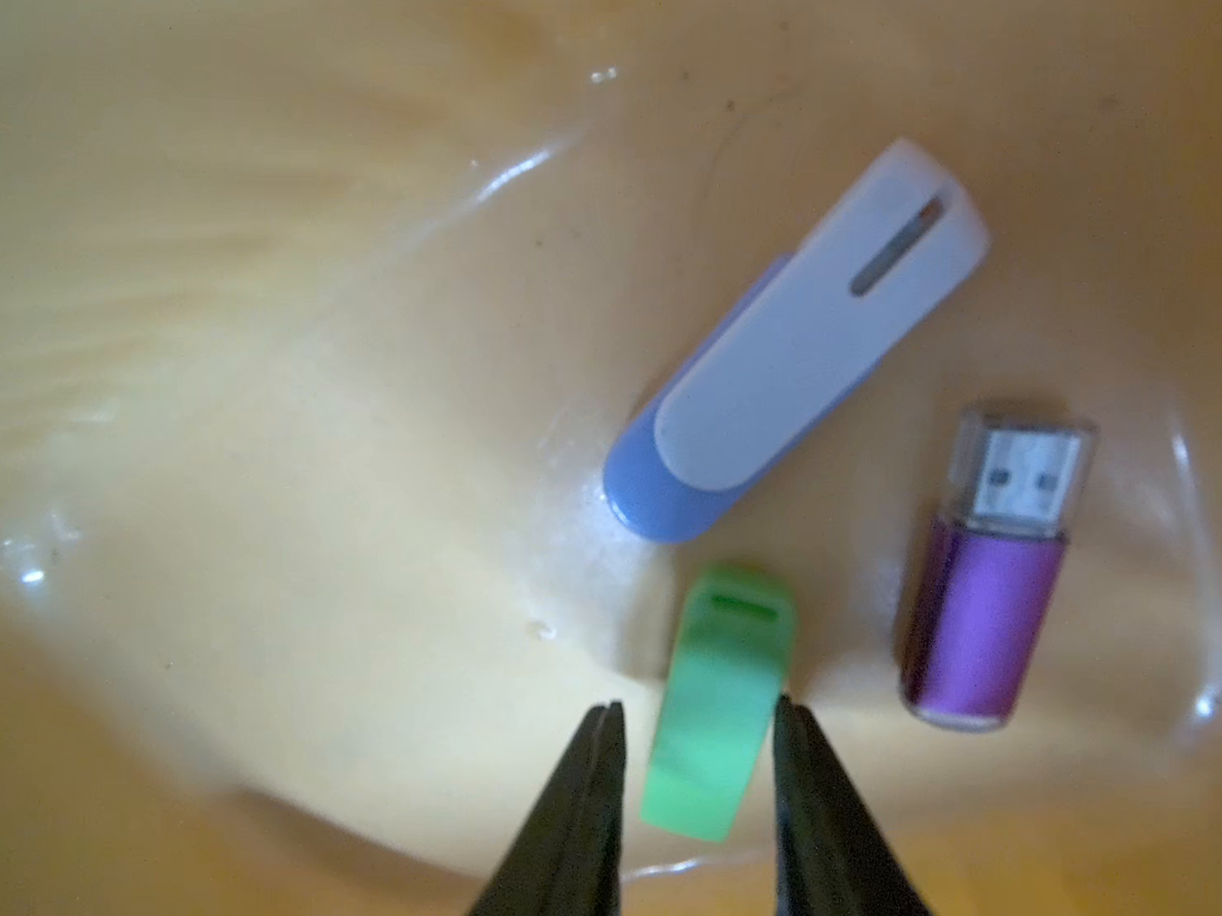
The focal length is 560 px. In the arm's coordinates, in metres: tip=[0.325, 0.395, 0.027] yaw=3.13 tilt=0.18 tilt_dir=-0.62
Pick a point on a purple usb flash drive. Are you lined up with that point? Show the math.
Purple usb flash drive: at (1020, 464)
Spot straight below the gripper: (703, 747)
Gap right in the picture ≈ 0.039 m
Gap up in the picture ≈ 0.050 m
Picture right, in the arm's axes = (cos(yaw), sin(yaw)) = (cos(3.13), sin(3.13)) = (-1.000, 0.012)
Picture up, in the arm's axes = (-sin(yaw), cos(yaw)) = (-0.012, -1.000)
Move = gap right × picture right + gap up × picture up = 0.039 × (-1.000, 0.012) + 0.050 × (-0.012, -1.000) = (-0.040, -0.050) m
Target = tip + move = (0.325, 0.395) + (-0.040, -0.050) = (0.285, 0.345) m
Length of the move = √((-0.040)² + (-0.050)²) = 0.064 m
Lined up (within 0.02 m)? 0.064 ≥ 0.02, so no
